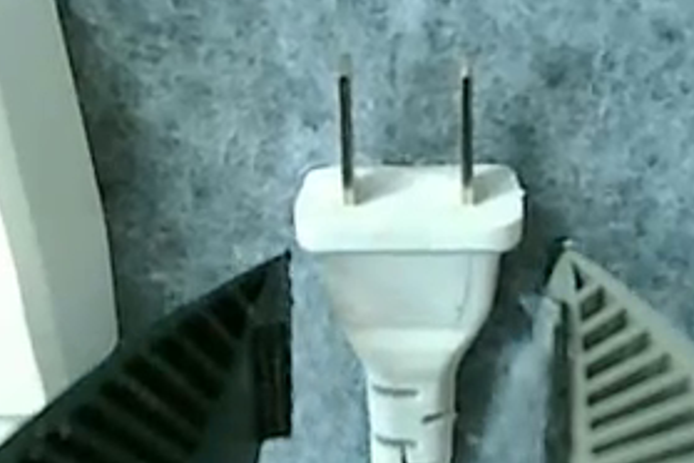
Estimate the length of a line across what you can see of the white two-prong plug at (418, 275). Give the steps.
True size ≈ 2.2 cm
Edges: (299, 239), (492, 298)
Apparent size = sqrt((492 - 299)^2 + (298 - 239)^2) = 202 px
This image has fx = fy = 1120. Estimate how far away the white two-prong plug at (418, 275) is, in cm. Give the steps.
Distance = focal length * true size / apparent size = 1120 * 2.2 / 202 = 12.2 cm
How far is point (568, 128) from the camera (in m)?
0.125
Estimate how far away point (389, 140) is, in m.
0.127
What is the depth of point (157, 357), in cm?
10.9
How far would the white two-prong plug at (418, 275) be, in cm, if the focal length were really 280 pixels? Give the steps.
Distance = focal length * true size / apparent size = 280 * 2.2 / 202 = 3.0 cm
